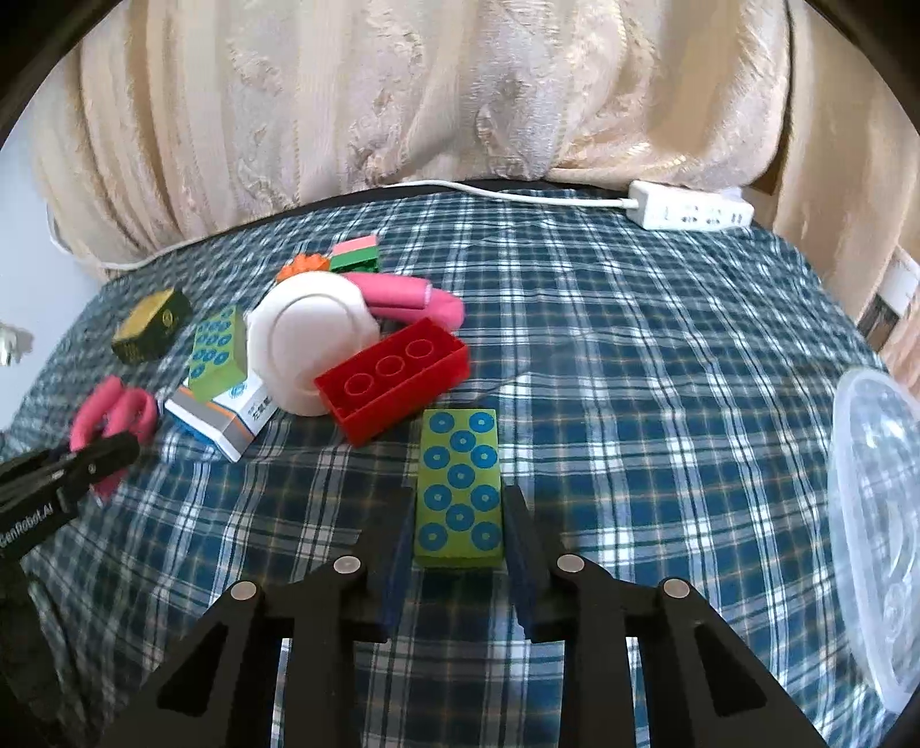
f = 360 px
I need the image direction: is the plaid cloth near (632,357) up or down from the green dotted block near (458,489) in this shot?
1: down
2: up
2
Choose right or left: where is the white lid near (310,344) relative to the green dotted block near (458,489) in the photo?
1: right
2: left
2
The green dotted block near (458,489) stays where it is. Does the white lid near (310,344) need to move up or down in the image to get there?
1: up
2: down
2
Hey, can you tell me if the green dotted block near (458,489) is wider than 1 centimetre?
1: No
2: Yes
2
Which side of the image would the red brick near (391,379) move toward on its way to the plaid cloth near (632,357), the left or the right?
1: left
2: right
2
